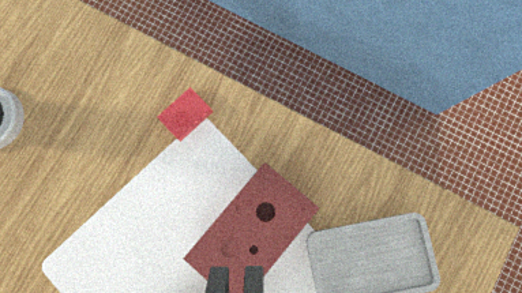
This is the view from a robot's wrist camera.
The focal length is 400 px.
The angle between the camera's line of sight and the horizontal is 82°.
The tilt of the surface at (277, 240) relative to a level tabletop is 0°.
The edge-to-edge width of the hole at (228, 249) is 0.02 m.
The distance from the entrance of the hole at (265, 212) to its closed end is 0.03 m.
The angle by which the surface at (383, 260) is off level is 0°.
